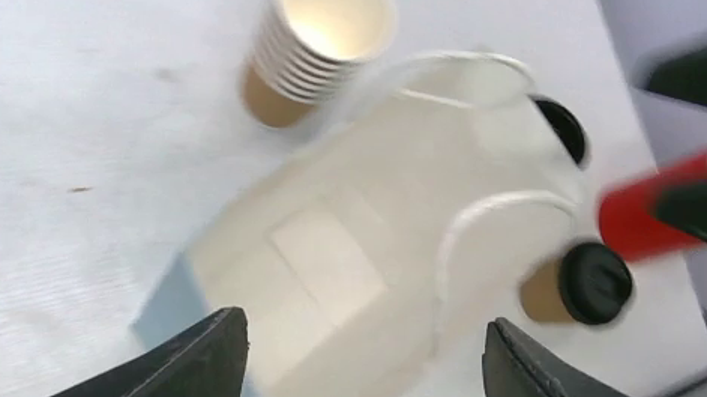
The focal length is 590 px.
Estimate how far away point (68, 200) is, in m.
0.463
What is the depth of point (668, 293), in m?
0.770
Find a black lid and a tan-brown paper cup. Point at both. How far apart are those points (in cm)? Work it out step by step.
Black lid: at (593, 274), depth ≈ 56.7 cm
Tan-brown paper cup: at (327, 24), depth ≈ 48.9 cm
Gap across the image ≈ 32.5 cm
Depth gap = 56.7 - 48.9 = 7.8 cm
Straight-line distance = sqrt(gap across the image^2 + depth gap^2) = sqrt(32.5^2 + 7.8^2) = 33.4 cm
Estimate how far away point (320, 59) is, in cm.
41.4
